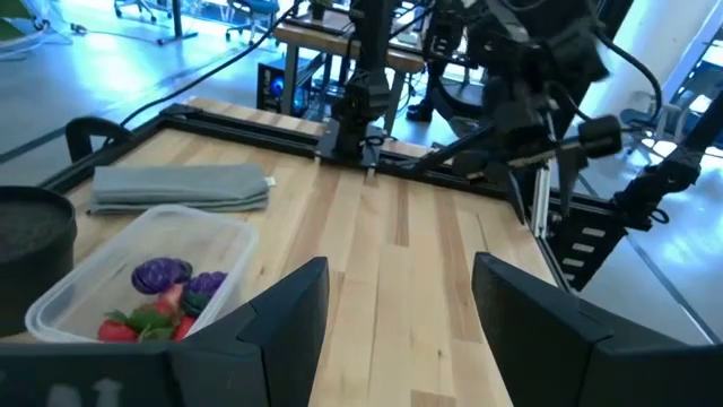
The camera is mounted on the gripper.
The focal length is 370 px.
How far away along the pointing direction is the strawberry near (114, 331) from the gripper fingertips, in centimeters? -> 17 cm.
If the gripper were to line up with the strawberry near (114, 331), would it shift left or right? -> Left.
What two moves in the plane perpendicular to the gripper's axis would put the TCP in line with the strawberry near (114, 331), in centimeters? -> Left by 23 cm and down by 16 cm.
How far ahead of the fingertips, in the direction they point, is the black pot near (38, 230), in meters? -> 0.21 m.
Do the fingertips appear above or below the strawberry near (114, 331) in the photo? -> Above.
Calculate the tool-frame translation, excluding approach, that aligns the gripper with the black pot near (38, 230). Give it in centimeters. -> Left by 31 cm and down by 8 cm.
